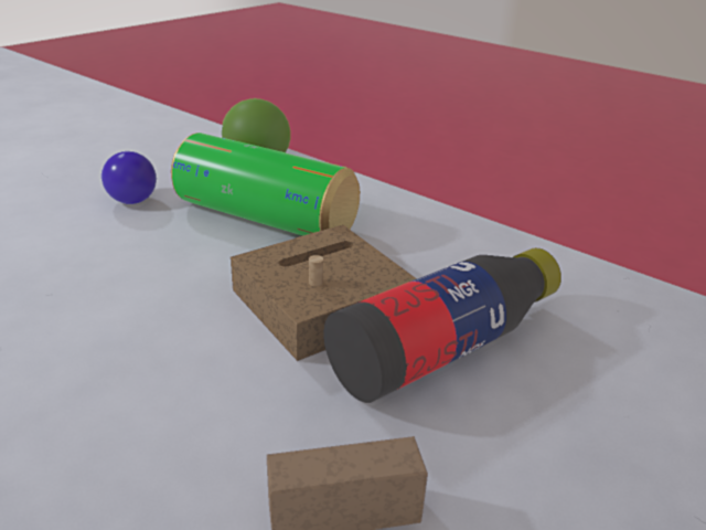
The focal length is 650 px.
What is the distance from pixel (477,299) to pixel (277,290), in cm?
11

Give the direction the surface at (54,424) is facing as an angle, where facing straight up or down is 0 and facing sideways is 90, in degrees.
0

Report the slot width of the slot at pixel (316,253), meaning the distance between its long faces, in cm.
1

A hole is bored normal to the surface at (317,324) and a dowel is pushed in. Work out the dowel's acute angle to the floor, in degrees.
1

